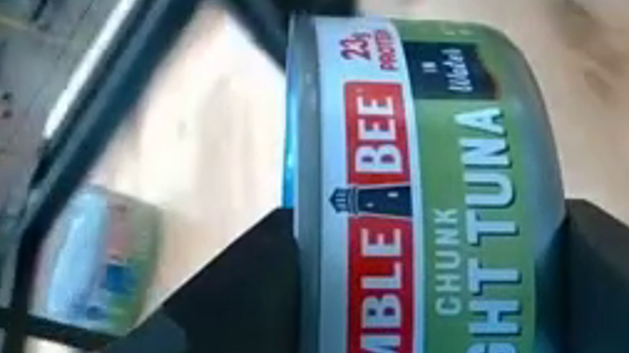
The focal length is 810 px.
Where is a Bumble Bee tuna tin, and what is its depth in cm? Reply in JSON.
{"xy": [426, 272], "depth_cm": 9.0}
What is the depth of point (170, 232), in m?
0.427
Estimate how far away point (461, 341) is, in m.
0.090
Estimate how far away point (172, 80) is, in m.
0.514
